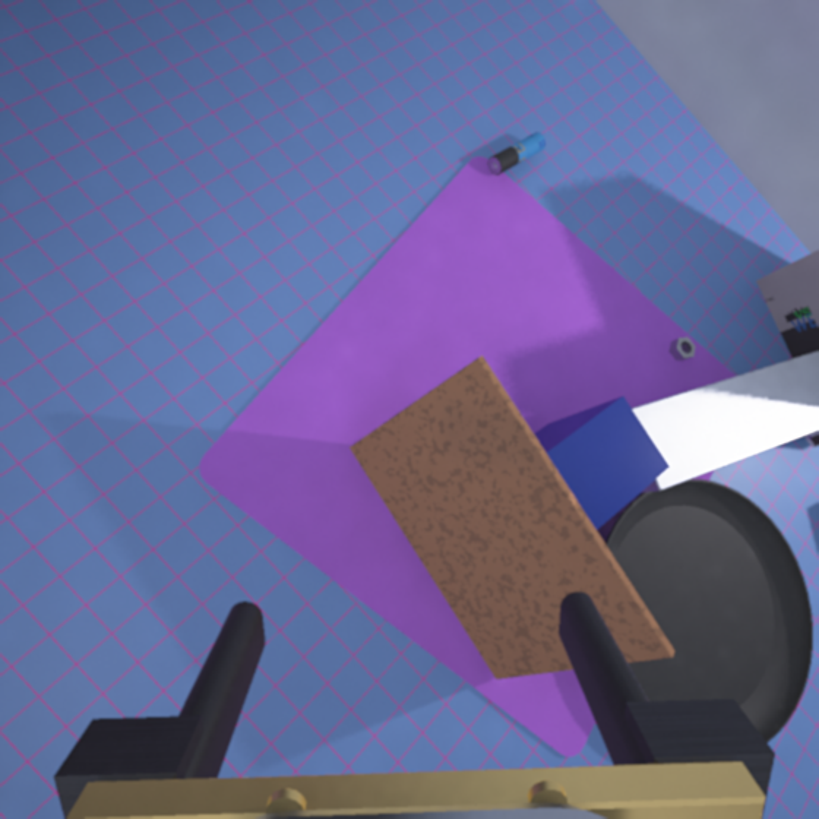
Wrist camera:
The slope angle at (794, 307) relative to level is 90 degrees.
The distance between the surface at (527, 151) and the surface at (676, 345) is 18.9 cm.
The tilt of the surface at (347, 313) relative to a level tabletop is 1 degree.
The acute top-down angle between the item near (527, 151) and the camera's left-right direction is 38 degrees.
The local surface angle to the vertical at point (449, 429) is 28 degrees.
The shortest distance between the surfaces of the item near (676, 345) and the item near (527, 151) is 18.2 cm.
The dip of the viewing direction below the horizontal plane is 69 degrees.
